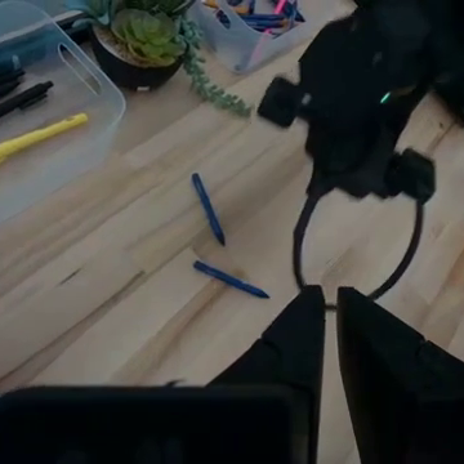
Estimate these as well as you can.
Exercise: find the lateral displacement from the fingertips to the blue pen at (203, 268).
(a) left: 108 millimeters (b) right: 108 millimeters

(a) left: 108 millimeters

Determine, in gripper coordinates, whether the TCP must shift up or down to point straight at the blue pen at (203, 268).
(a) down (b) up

(a) down

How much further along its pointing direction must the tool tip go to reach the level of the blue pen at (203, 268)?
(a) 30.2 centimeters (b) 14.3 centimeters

(a) 30.2 centimeters

